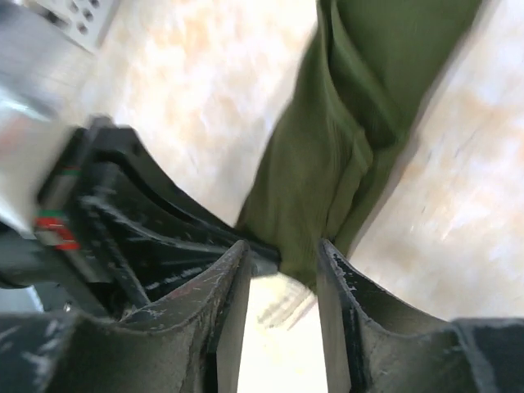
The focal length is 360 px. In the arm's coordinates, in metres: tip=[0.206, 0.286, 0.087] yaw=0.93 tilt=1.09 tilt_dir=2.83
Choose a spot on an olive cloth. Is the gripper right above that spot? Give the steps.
Olive cloth: pixel (382, 44)
Spot straight below the gripper: (353, 246)
Offset right in the image ≈ 0.026 m
Offset up in the image ≈ 0.117 m
Image right, in the arm's axes = (cos(yaw), sin(yaw)) = (cos(0.93), sin(0.93)) = (0.598, 0.802)
Image up, in the arm's axes = (-sin(yaw), cos(yaw)) = (-0.802, 0.598)
Move = offset right × image right + offset up × image up = 0.026 × (0.598, 0.802) + 0.117 × (-0.802, 0.598) = (-0.078, 0.091) m
Target = tip + move = (0.206, 0.286) + (-0.078, 0.091) = (0.128, 0.377) m
Length of the move = √((-0.078)² + 0.091²) = 0.120 m
Lined up (within 0.02 m)? 0.120 ≥ 0.02, so no
